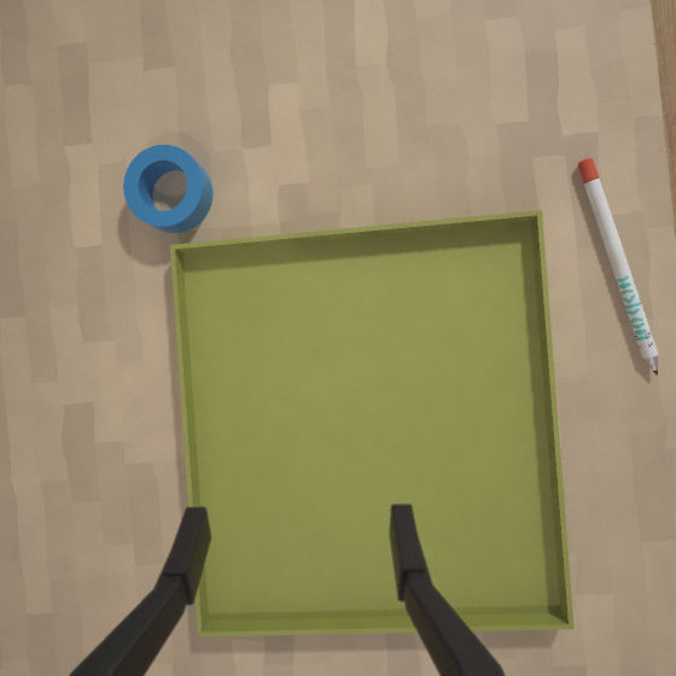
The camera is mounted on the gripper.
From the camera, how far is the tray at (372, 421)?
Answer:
30.2 centimeters
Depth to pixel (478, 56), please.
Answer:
30.0 centimeters
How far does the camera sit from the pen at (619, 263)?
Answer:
28.4 centimeters
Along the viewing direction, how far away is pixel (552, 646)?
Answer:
29.6 centimeters
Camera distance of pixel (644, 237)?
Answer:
29.1 centimeters
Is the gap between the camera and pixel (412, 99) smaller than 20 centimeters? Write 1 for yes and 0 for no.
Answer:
0
